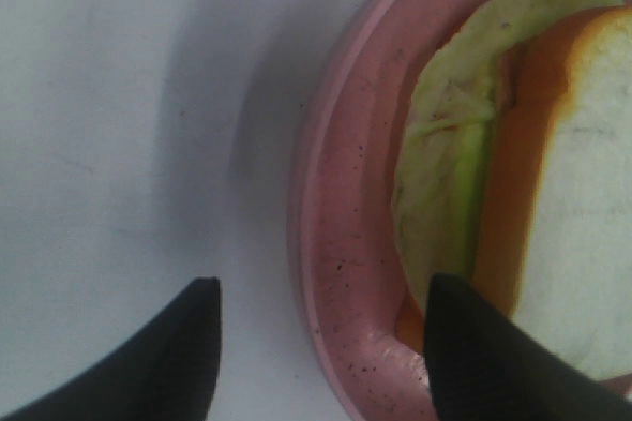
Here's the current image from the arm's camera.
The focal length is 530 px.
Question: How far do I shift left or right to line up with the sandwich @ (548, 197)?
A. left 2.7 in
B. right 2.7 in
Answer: B

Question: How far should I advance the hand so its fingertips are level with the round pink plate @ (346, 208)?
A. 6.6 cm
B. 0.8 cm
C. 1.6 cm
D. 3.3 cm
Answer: A

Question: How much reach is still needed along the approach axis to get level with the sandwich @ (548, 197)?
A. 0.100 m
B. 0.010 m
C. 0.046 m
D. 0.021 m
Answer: C

